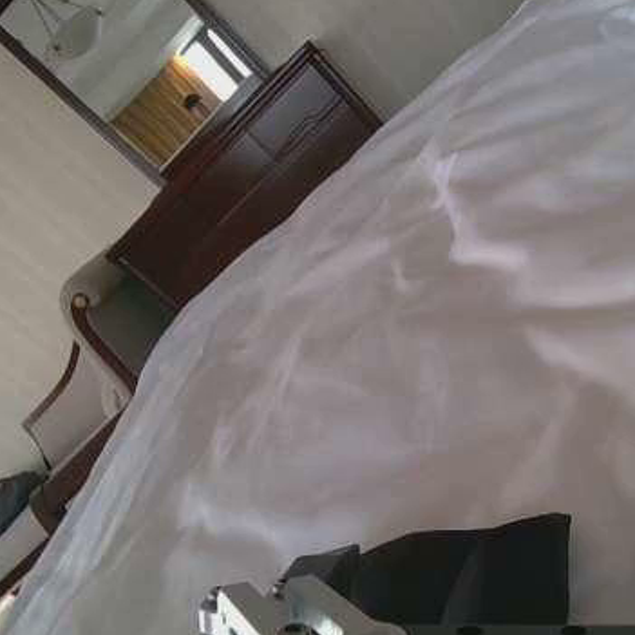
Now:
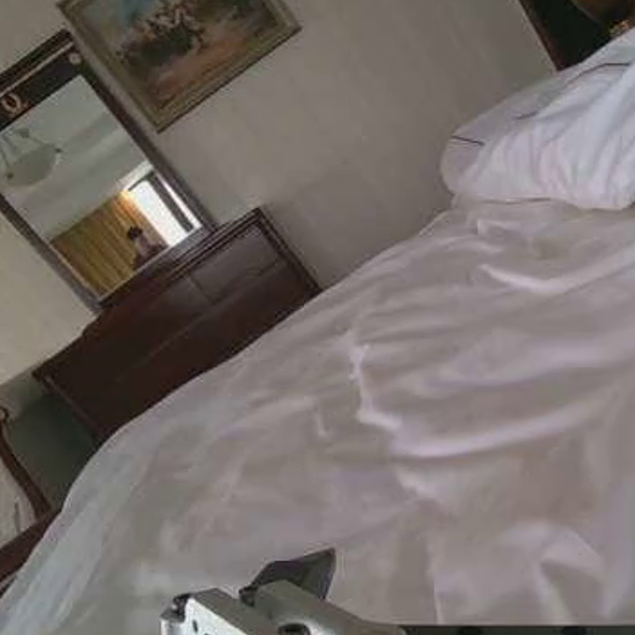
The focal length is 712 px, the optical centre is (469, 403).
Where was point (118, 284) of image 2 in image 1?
[177, 151]
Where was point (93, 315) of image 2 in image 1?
[156, 188]
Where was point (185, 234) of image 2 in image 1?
[237, 85]
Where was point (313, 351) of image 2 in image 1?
[383, 184]
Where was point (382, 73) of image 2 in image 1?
out of view
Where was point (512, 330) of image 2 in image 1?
out of view
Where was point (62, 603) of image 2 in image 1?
[109, 526]
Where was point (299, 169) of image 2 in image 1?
out of view
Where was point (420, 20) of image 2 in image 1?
out of view
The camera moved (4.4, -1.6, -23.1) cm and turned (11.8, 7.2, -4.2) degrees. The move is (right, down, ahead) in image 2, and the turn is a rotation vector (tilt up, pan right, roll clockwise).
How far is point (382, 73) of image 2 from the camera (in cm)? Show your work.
Same point in image 1: out of view, so can't triangulate
Depth ~ 330.9 cm
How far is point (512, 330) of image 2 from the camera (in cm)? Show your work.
Same point in image 1: out of view, so can't triangulate
Depth ~ 66.0 cm
